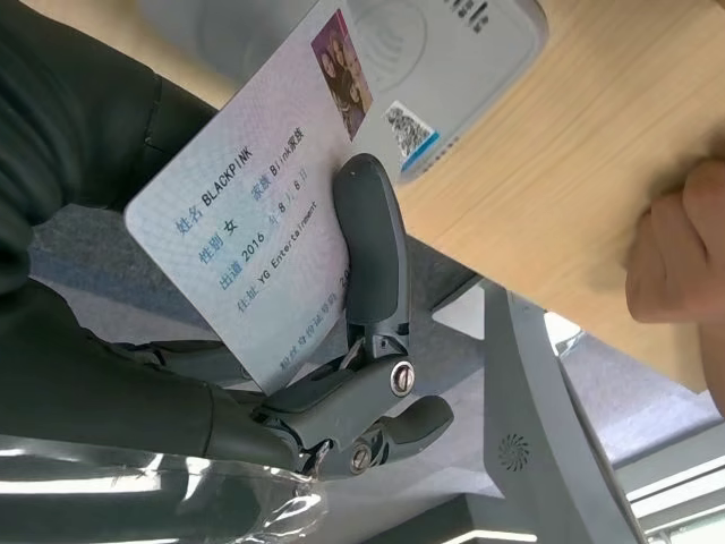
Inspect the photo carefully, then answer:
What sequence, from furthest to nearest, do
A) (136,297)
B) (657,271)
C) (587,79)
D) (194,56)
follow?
(136,297) → (657,271) → (587,79) → (194,56)

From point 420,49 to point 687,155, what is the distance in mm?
192

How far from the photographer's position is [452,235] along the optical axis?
0.29 m

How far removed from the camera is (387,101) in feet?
0.62

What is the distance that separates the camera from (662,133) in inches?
10.27

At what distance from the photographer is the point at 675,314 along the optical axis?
0.30m

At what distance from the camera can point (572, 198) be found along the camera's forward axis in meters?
0.28

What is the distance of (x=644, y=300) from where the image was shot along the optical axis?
31.2 centimetres

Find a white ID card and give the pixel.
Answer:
[264,214]

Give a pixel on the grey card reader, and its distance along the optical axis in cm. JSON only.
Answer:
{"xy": [433, 67], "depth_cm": 18.2}

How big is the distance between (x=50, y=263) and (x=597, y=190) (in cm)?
124.6

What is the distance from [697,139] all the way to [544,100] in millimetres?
105

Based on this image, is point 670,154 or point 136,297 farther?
point 136,297

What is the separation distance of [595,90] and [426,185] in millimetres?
93

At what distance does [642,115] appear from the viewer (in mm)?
250

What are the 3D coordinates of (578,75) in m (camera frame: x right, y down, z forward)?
(0.102, -0.093, 0.228)

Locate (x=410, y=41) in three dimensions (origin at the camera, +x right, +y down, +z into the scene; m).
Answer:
(0.017, -0.082, 0.174)

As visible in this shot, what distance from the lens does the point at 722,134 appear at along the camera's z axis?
0.878 feet

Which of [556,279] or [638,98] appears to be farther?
[556,279]
